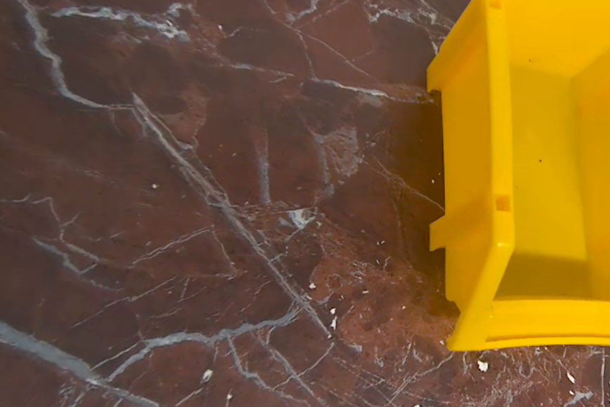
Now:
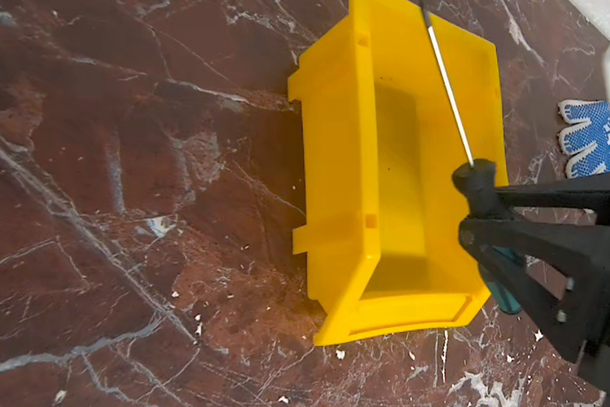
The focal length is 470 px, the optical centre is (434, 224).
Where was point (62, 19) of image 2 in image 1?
[225, 32]
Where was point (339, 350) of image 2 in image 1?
[482, 360]
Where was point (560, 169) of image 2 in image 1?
out of view
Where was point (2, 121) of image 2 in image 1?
[175, 123]
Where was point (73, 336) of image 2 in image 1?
[221, 318]
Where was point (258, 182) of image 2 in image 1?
[396, 176]
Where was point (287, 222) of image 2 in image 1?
[424, 217]
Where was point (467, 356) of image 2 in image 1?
out of view
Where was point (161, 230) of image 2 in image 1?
[302, 222]
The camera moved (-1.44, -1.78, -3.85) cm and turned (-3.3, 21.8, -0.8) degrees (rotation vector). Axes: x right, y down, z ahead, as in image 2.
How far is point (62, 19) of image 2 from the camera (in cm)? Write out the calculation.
Same point in image 1: (225, 32)
Lens distortion: small, but non-square pixels can throw off triangulation
Estimated depth ≈ 21.8 cm
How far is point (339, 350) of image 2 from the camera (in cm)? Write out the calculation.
Same point in image 1: (482, 360)
Lens distortion: small, but non-square pixels can throw off triangulation
Estimated depth ≈ 29.3 cm
